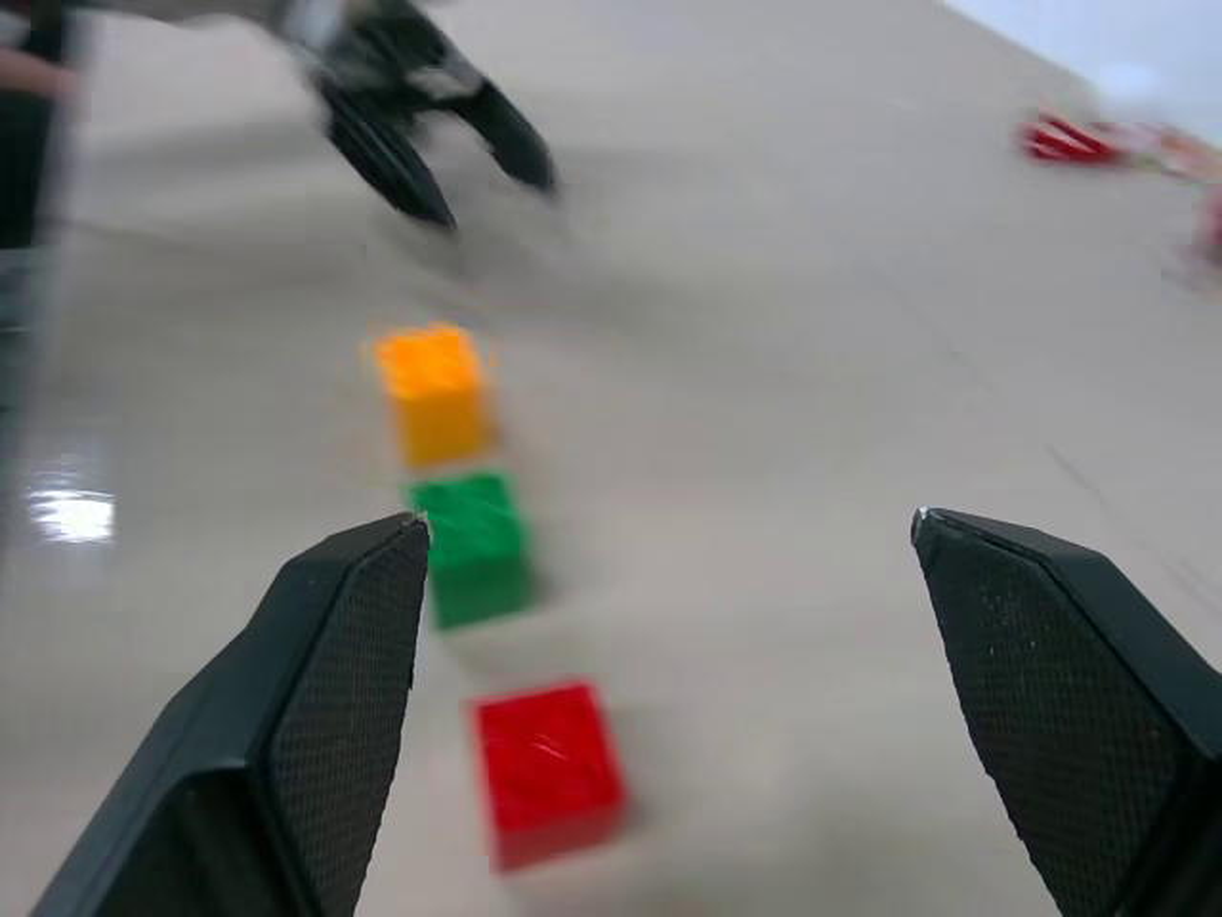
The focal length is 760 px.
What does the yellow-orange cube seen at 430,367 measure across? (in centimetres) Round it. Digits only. 3
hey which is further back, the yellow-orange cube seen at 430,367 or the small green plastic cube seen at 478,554 yellow-orange cube
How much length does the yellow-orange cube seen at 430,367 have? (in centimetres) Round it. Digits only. 5
